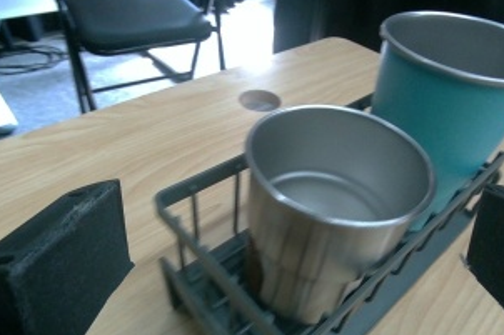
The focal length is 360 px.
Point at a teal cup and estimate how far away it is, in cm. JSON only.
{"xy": [446, 105], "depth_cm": 16.3}
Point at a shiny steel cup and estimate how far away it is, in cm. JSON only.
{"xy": [341, 184], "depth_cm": 19.1}
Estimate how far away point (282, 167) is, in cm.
18.6
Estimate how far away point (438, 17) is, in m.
0.21
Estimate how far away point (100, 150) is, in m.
0.34
